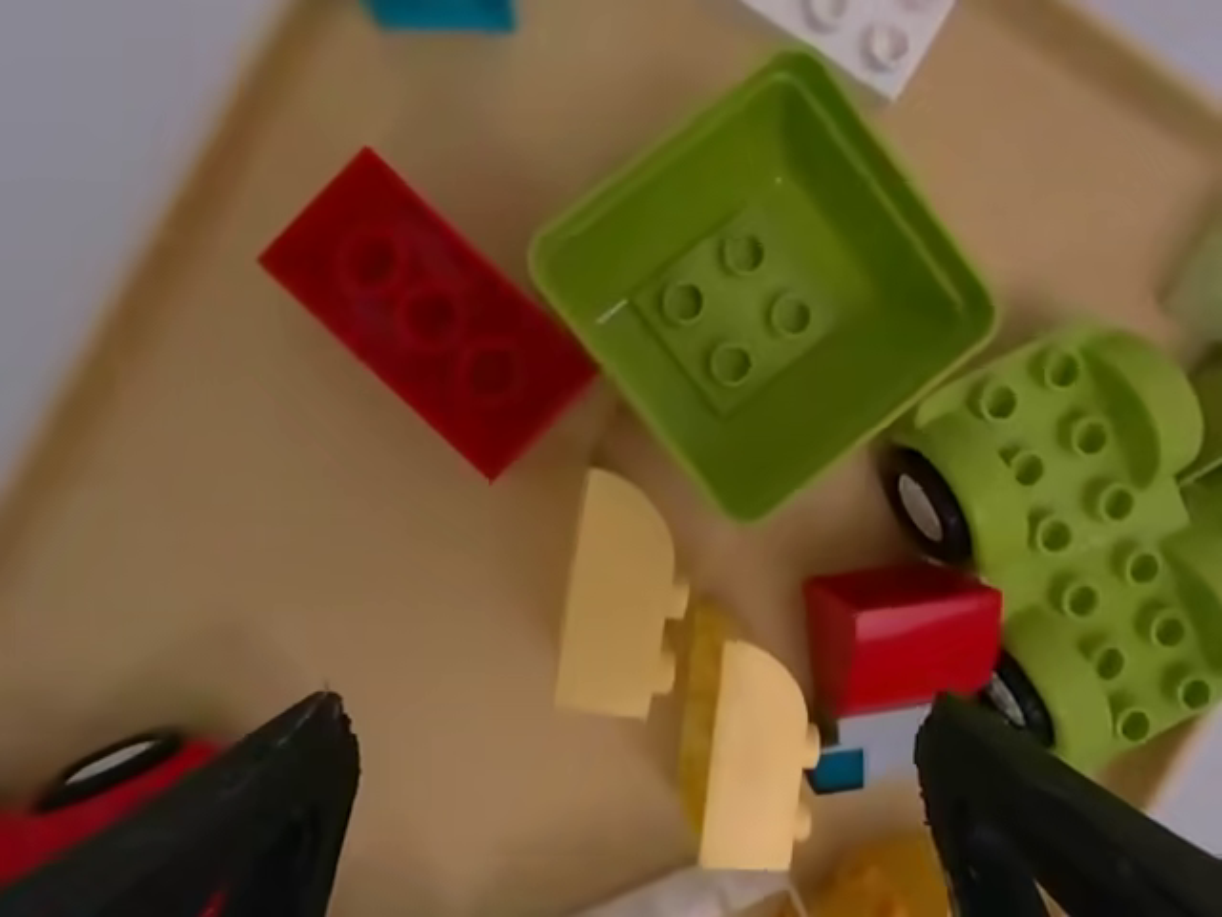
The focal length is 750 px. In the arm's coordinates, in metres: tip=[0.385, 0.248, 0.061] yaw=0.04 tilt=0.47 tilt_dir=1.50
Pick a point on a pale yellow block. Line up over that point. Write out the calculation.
Pale yellow block: at (625, 591)
Going straight down, the gripper lands at: (615, 638)
Gap right in the picture ≈ 0.002 m
Gap up in the picture ≈ 0.010 m
Picture right, in the arm's axes = (cos(yaw), sin(yaw)) = (cos(0.04), sin(0.04)) = (0.999, 0.040)
Picture up, in the arm's axes = (-sin(yaw), cos(yaw)) = (-0.040, 0.999)
Move = gap right · picture right + gap up · picture up = 0.002 · (0.999, 0.040) + 0.010 · (-0.040, 0.999) = (0.002, 0.010) m
New position = tip + move = (0.385, 0.248) + (0.002, 0.010) = (0.387, 0.258) m
Distance to move = √(0.002² + 0.010²) = 0.010 m
Lined up before the move (within 0.02 m)? 0.010 < 0.02, so yes
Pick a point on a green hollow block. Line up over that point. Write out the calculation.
Green hollow block: at (760, 281)
Going straight down, the gripper lands at: (615, 638)
Gap right in the picture ≈ 0.032 m
Gap up in the picture ≈ 0.075 m
Picture right, in the arm's axes = (cos(yaw), sin(yaw)) = (cos(0.04), sin(0.04)) = (0.999, 0.040)
Picture up, in the arm's axes = (-sin(yaw), cos(yaw)) = (-0.040, 0.999)
Move = gap right · picture right + gap up · picture up = 0.032 · (0.999, 0.040) + 0.075 · (-0.040, 0.999) = (0.029, 0.076) m
New position = tip + move = (0.385, 0.248) + (0.029, 0.076) = (0.414, 0.324) m
Distance to move = √(0.029² + 0.076²) = 0.081 m
Lined up before the move (within 0.02 m)? 0.081 ≥ 0.02, so no
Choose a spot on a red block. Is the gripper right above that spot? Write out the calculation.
Red block: at (396, 285)
Going straight down, the gripper lands at: (615, 638)
Gap right in the picture ≈ -0.045 m
Gap up in the picture ≈ 0.073 m
Picture right, in the arm's axes = (cos(yaw), sin(yaw)) = (cos(0.04), sin(0.04)) = (0.999, 0.040)
Picture up, in the arm's axes = (-sin(yaw), cos(yaw)) = (-0.040, 0.999)
Move = gap right · picture right + gap up · picture up = -0.045 · (0.999, 0.040) + 0.073 · (-0.040, 0.999) = (-0.048, 0.071) m
New position = tip + move = (0.385, 0.248) + (-0.048, 0.071) = (0.337, 0.319) m
Distance to move = √((-0.048)² + 0.071²) = 0.086 m
Lined up (within 0.02 m)? 0.086 ≥ 0.02, so no
